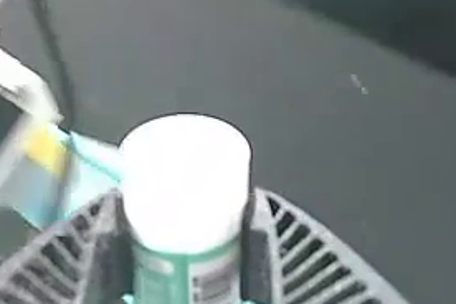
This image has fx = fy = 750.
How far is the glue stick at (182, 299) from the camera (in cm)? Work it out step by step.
Real size ≈ 1.9 cm
Edge pixels: (133, 299), (242, 299)
Size in pixels = 242 − 133 = 109 px
Depth = focal length × real size / size in pixels = 750 × 1.9 / 109 = 13.1 cm
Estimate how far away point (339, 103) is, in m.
0.50
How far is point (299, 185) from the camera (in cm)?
44.8
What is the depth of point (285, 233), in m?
0.12
